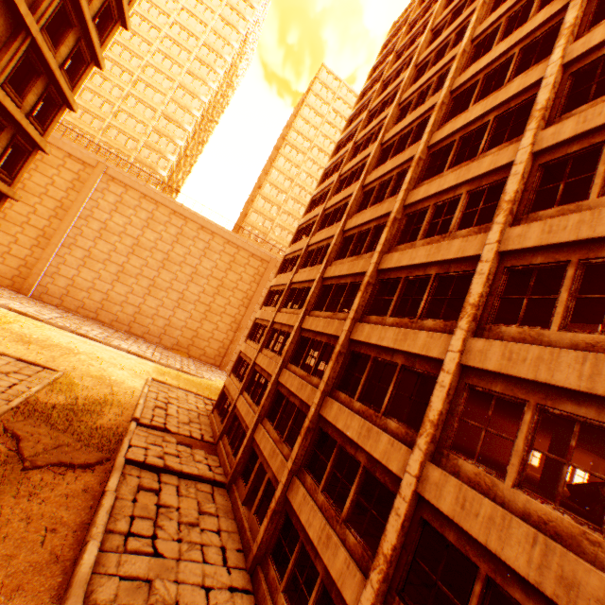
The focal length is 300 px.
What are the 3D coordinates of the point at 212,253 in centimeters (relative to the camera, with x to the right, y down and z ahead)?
(-1298, -700, 4350)

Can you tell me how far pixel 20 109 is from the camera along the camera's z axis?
13.9 m

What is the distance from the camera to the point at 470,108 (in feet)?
38.8

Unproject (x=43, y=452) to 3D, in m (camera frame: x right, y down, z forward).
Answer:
(-10.39, 6.02, 12.16)

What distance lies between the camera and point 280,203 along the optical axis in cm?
5694

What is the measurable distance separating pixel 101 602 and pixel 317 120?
68.6 meters

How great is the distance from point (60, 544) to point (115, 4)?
81.6 feet

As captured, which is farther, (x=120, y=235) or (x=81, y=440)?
(x=120, y=235)

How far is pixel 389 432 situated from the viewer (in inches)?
321

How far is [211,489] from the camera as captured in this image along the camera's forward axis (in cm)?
1430

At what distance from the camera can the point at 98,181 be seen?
125ft

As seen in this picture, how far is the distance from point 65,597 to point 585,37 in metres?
19.5

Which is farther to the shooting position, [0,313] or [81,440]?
[0,313]

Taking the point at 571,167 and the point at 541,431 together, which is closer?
the point at 571,167

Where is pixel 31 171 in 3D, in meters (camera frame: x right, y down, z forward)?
(-31.87, -15.41, 35.59)

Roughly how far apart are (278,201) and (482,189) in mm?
51036

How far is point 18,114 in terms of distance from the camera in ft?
44.0

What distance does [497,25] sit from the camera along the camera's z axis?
506 inches

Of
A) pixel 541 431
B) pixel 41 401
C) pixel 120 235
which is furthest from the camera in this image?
pixel 120 235

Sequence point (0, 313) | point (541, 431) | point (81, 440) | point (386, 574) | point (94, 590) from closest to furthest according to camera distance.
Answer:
point (386, 574) → point (94, 590) → point (81, 440) → point (541, 431) → point (0, 313)

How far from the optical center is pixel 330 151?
61000 mm

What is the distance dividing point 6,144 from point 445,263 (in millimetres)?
19852

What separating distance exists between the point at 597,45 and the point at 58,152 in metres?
48.4
